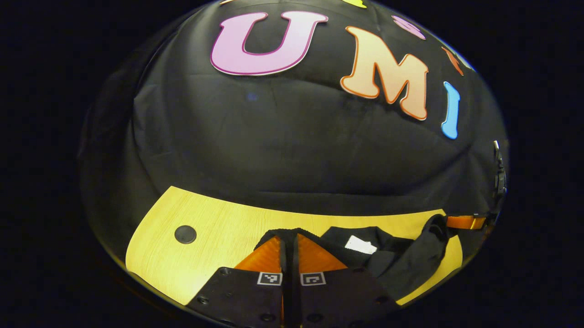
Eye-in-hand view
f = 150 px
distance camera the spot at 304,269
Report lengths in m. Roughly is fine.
0.07 metres

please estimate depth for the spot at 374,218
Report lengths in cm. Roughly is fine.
33 centimetres

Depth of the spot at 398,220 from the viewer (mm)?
317 millimetres

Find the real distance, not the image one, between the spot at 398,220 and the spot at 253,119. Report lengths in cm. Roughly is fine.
52 centimetres

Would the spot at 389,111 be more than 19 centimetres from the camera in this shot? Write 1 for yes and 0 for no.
1

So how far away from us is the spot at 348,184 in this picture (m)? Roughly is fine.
0.42 metres

